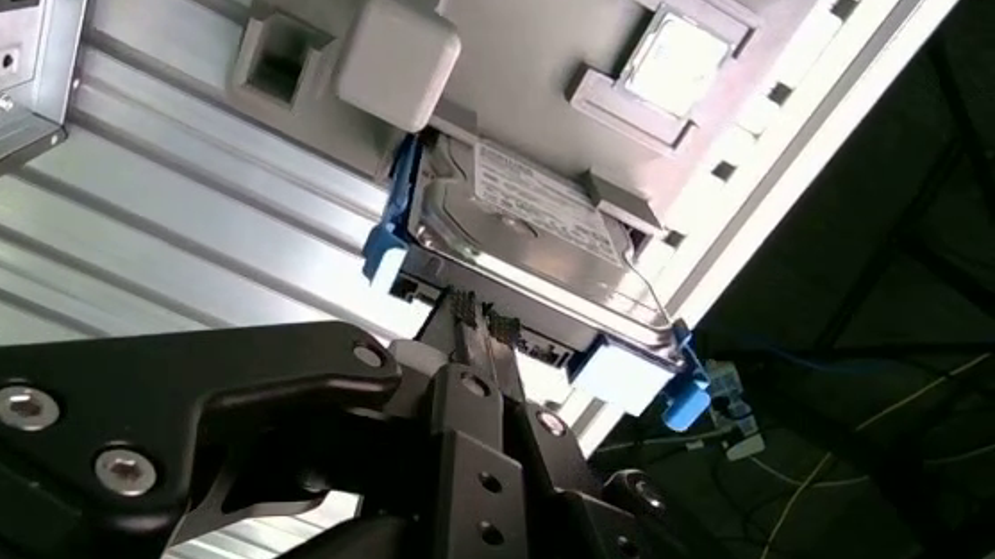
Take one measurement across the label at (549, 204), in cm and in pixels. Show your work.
True size ≈ 5.9 cm
Edges: (475, 169), (606, 231)
Size in pixels = √((606 - 475)² + (231 - 169)²) = 145 px
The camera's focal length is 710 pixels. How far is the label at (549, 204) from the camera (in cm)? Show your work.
Distance from the camera = focal length × true size / size in pixels = 710 × 5.9 / 145 = 28.9 cm
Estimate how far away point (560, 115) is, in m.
0.324
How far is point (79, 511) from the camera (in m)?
0.066
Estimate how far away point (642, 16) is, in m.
0.300
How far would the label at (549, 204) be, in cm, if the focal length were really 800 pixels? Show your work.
Distance from the camera = focal length × true size / size in pixels = 800 × 5.9 / 145 = 32.6 cm
